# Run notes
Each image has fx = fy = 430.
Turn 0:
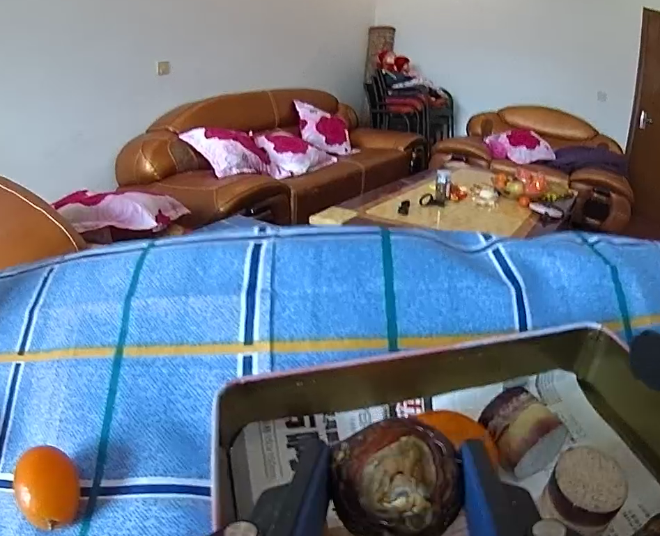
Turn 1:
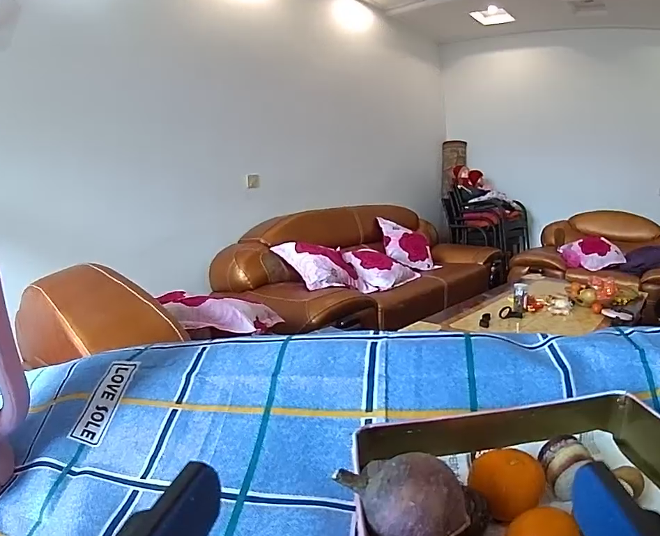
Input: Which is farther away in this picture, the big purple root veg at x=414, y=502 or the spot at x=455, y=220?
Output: spot at x=455, y=220
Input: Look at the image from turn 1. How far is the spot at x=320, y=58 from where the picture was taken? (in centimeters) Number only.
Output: 310.1
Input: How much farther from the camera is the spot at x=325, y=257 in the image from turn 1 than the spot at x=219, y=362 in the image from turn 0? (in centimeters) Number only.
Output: 212.2
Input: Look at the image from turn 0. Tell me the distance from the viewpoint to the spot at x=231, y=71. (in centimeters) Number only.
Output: 270.3
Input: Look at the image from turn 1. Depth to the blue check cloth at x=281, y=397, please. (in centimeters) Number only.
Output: 31.9
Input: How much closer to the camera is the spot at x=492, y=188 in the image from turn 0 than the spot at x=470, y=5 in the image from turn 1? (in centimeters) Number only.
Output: 150.9
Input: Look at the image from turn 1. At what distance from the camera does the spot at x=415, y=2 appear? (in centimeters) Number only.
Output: 338.4
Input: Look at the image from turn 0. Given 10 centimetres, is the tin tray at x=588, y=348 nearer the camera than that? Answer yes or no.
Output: No.
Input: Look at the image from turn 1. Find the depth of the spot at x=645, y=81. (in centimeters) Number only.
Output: 296.2
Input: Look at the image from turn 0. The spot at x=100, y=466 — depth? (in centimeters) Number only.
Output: 17.4
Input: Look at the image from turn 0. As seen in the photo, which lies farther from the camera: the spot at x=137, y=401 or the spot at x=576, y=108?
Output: spot at x=576, y=108
